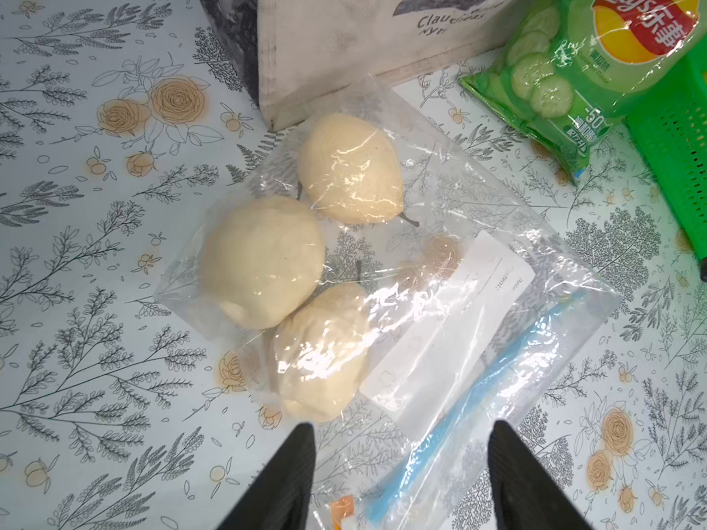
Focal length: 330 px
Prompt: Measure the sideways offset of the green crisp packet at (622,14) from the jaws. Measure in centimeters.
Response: 19.0 cm right

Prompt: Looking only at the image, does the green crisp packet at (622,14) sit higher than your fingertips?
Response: yes

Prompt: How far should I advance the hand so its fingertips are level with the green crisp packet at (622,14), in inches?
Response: 10.6 in

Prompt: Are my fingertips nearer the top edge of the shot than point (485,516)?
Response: yes

